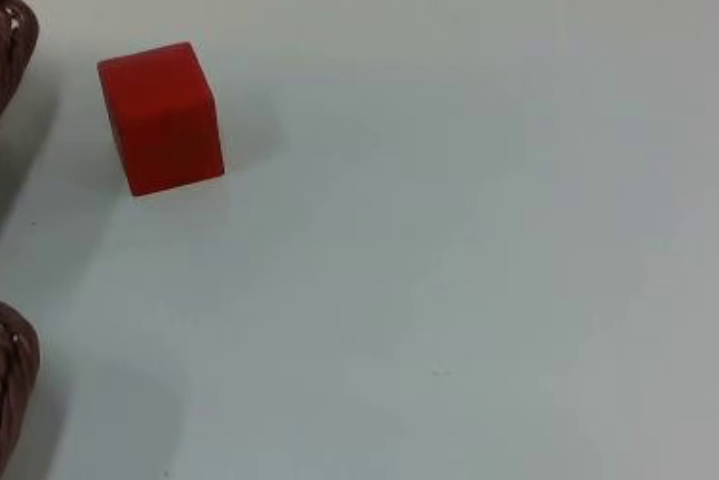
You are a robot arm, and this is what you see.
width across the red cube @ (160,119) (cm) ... 5.1
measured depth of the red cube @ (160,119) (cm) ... 55.3
